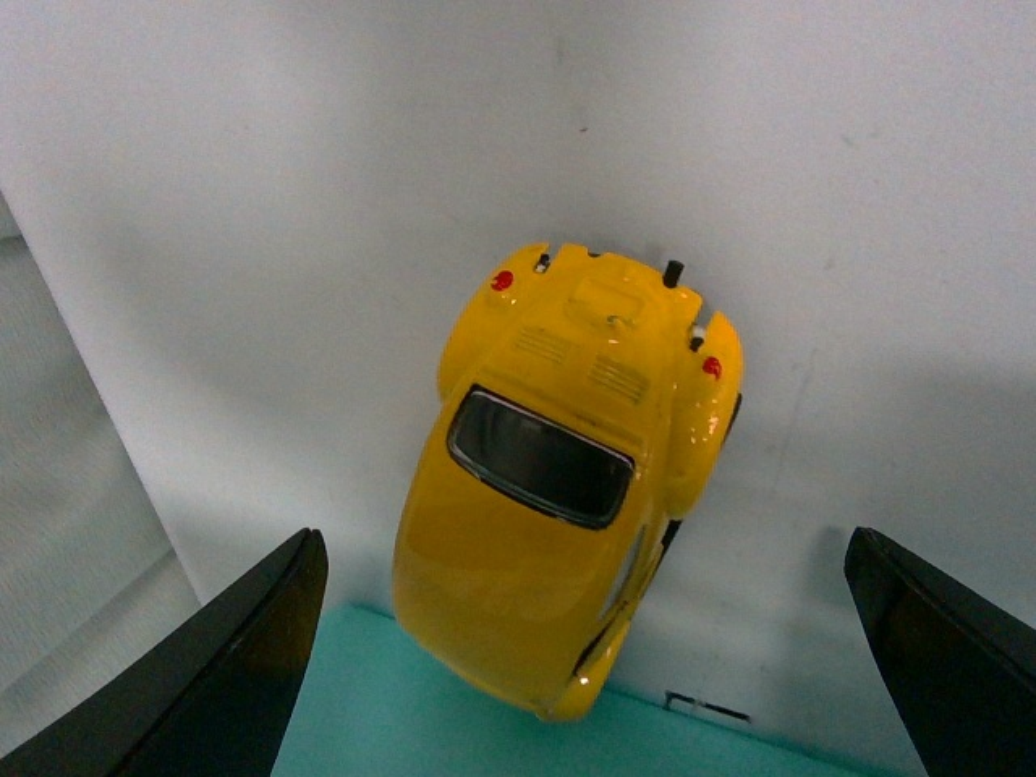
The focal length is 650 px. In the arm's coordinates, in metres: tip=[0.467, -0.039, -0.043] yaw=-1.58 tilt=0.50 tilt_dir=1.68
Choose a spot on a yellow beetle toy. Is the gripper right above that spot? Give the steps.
Yellow beetle toy: at (570, 476)
Spot straight below the gripper: (573, 533)
Error right in the picture ≈ 0.003 m
Error up in the picture ≈ 0.021 m
Picture right, in the arm's axes = (cos(yaw), sin(yaw)) = (cos(-1.58), sin(-1.58)) = (-0.009, -1.000)
Picture up, in the arm's axes = (-sin(yaw), cos(yaw)) = (1.000, -0.009)
Move = error right × picture right + error up × picture up = 0.003 × (-0.009, -1.000) + 0.021 × (1.000, -0.009) = (0.021, -0.003) m
Target = tip + move = (0.467, -0.039) + (0.021, -0.003) = (0.488, -0.042) m
Length of the move = √(0.021² + (-0.003)²) = 0.021 m
Lined up (within 0.02 m)? 0.021 ≥ 0.02, so no
